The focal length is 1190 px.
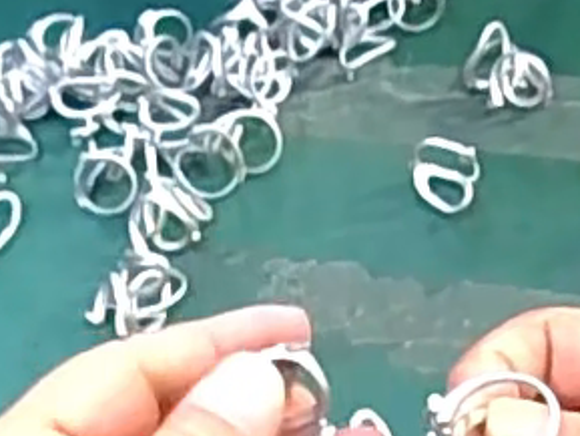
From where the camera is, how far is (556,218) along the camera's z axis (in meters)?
0.420

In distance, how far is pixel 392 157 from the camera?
44.6cm

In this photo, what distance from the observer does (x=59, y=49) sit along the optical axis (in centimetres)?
48.5

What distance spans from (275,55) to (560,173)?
0.125 meters

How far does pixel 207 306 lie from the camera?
1.360ft

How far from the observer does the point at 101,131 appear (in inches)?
18.51

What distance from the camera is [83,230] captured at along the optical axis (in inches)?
17.68

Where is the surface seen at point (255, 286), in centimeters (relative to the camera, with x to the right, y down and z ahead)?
(-1.1, 2.4, 41.8)

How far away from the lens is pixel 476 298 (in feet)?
1.311

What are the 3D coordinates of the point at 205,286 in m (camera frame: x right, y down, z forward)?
(-0.029, 0.024, 0.419)

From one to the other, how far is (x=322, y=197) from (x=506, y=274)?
77mm

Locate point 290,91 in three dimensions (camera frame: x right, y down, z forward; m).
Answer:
(0.001, -0.050, 0.478)

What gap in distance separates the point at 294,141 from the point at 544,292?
0.118m

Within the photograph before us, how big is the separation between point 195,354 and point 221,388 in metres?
0.015

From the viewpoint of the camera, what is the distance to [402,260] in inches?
16.40

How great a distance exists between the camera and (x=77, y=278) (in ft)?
1.438
